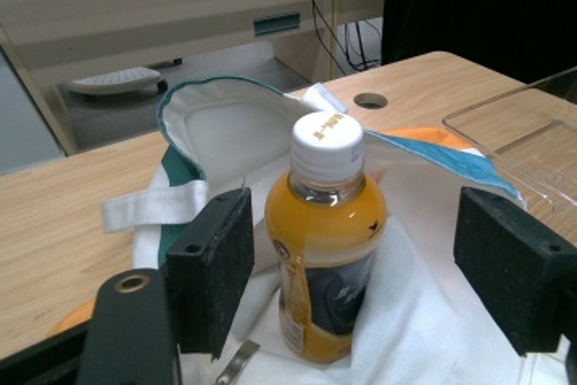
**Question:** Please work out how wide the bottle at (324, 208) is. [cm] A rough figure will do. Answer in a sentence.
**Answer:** The real width of the bottle at (324, 208) is roughly 5 centimeters.

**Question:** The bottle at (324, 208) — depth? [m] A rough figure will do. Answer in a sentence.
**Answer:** The z-distance from the camera to the bottle at (324, 208) is 0.15 meters.

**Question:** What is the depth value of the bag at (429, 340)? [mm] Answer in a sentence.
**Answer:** The depth of the bag at (429, 340) is 208 millimeters.

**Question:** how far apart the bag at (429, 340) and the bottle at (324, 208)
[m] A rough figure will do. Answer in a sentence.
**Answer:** A straight line from the bag at (429, 340) to the bottle at (324, 208) would be 0.12 meters long.

